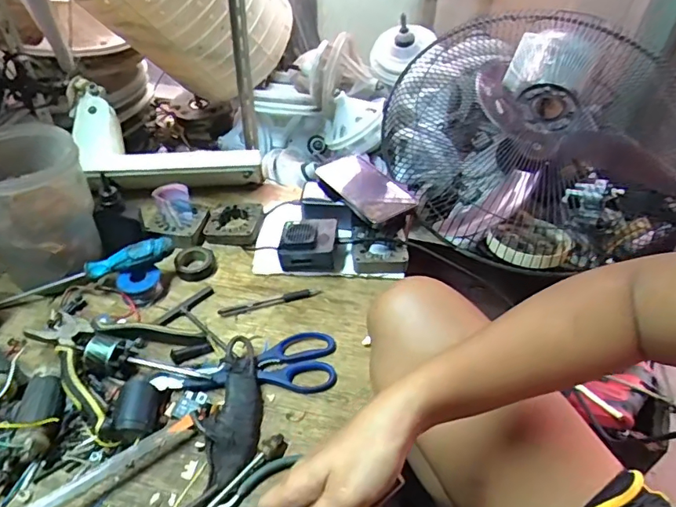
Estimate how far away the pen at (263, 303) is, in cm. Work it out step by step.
Opposite edges: (219, 314), (318, 290)
Real size across the line of sight ≈ 13.4 cm
Apparent size = √((318 − 219)² + (314 − 290)²) = 102 px
Focal length ≈ 500 px
Depth = focal length × real size / apparent size = 500 × 13.4 / 102 = 65.7 cm
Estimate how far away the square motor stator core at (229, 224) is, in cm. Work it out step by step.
Opposite edges: (205, 224), (261, 224)
Real size across the line of sight ≈ 8.5 cm
Apparent size = 261 − 205 = 56 px
Depth = focal length × real size / apparent size = 500 × 8.5 / 56 = 75.9 cm
